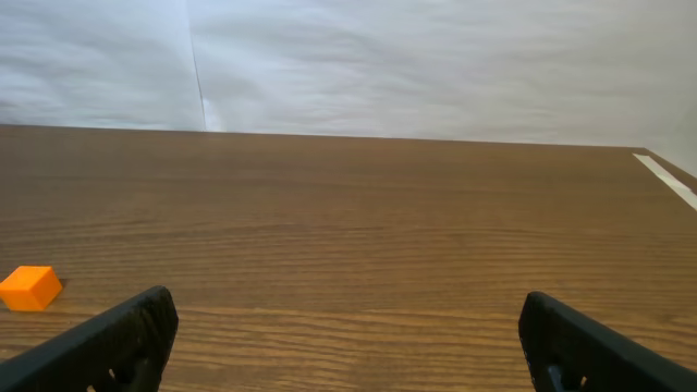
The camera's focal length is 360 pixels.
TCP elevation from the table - 7 in
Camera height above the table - 10 in
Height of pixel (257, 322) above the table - 0 in
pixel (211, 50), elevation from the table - 5 in
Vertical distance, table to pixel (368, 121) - 1 in
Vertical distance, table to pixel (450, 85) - 4 in
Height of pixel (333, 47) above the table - 6 in
